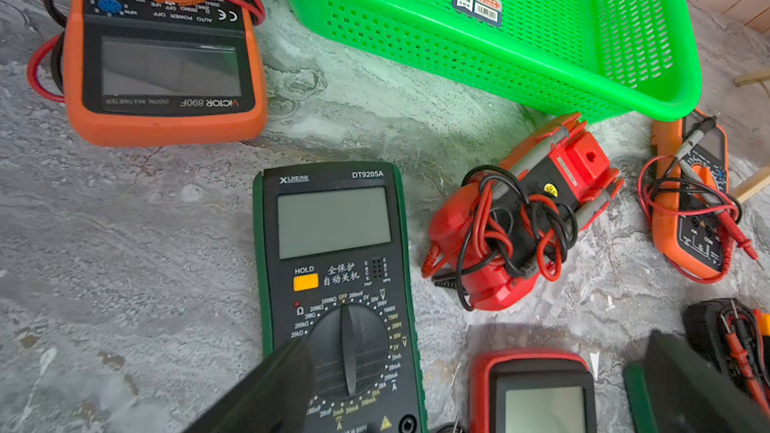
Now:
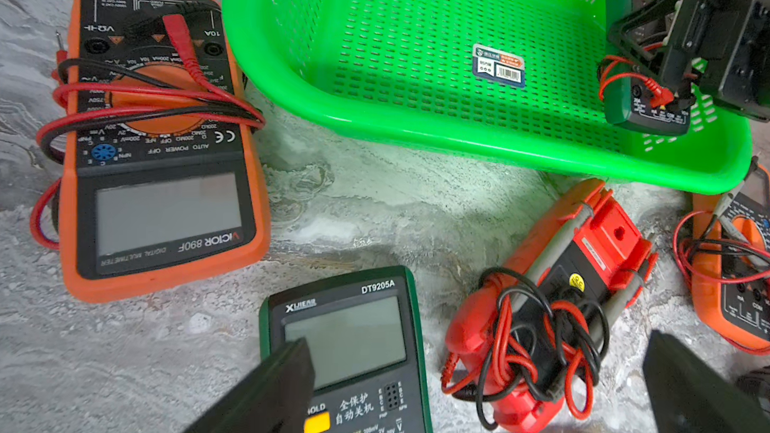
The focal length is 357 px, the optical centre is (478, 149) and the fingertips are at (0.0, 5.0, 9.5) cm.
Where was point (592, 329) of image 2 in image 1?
[563, 223]
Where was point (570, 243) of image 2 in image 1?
[546, 156]
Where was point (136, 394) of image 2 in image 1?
[127, 247]
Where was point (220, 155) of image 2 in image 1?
[222, 30]
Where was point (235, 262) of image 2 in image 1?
[235, 127]
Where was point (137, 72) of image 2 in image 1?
out of view
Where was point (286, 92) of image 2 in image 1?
out of view
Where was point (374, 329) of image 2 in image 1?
[362, 212]
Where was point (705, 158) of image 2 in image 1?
[661, 87]
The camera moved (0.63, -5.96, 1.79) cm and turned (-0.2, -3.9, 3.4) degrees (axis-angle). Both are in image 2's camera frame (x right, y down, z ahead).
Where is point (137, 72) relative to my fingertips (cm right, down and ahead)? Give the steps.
In image 1: out of view, so can't triangulate
Estimated depth ≈ 19.7 cm
Right of the camera ≈ -18.9 cm
Down from the camera ≈ -4.0 cm
Offset = (right, down, depth) − fingertips = (-18.9, -4.0, 19.7) − (0.0, 5.0, 9.5) = (-18.9, -9.0, 10.2) cm
Is that point where the fingertips would close? no
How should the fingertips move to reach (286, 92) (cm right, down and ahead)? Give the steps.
In image 1: out of view, so can't triangulate
Estimated depth ≈ 17.0 cm
Right of the camera ≈ -9.2 cm
Down from the camera ≈ -2.5 cm
Offset = (right, down, depth) − fingertips = (-9.2, -2.5, 17.0) − (0.0, 5.0, 9.5) = (-9.2, -7.5, 7.5) cm
Is that point where the fingertips would close? no
